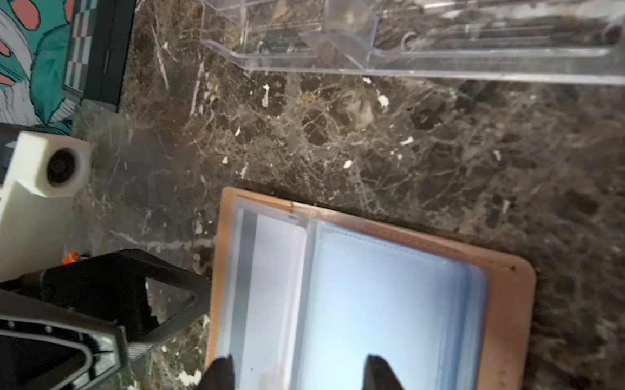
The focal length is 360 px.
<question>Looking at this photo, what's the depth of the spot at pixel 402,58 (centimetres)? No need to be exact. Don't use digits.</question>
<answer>Fourteen centimetres.</answer>
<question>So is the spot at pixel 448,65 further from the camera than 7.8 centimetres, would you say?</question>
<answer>Yes.</answer>
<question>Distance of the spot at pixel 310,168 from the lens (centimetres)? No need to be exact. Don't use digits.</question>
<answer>Eighteen centimetres.</answer>
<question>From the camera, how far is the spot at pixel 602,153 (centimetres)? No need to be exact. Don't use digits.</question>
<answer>Ten centimetres.</answer>
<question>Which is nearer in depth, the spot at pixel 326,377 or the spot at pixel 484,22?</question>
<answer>The spot at pixel 484,22.</answer>
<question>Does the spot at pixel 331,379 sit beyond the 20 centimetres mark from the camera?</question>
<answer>No.</answer>
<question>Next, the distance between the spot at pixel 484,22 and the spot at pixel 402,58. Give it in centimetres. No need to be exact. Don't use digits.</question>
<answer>Three centimetres.</answer>
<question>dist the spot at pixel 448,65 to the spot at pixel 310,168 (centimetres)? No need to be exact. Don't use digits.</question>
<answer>Eight centimetres.</answer>
